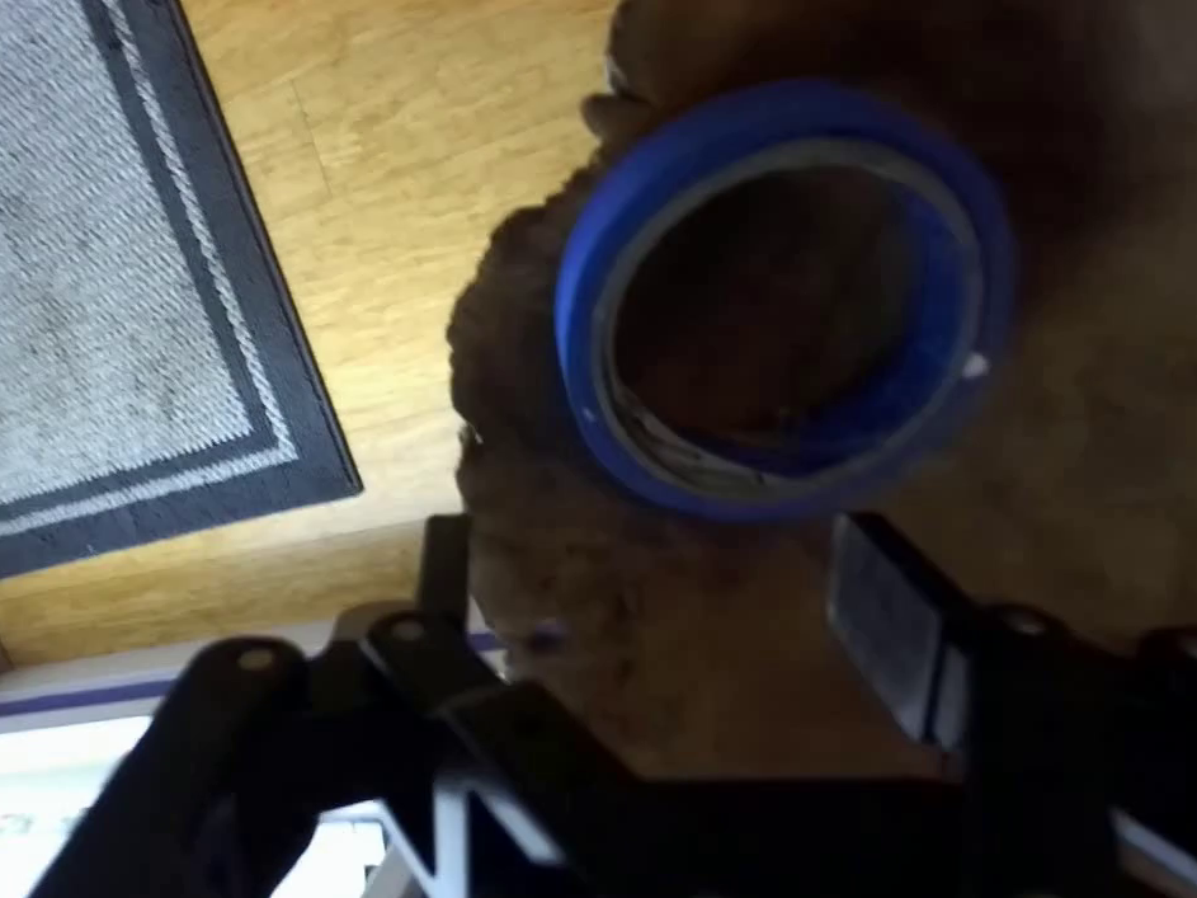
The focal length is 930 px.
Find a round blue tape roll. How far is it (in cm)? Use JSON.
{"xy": [805, 118], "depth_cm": 17.5}
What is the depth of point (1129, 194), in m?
0.197
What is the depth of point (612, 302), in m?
0.193
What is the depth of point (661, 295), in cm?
22.7
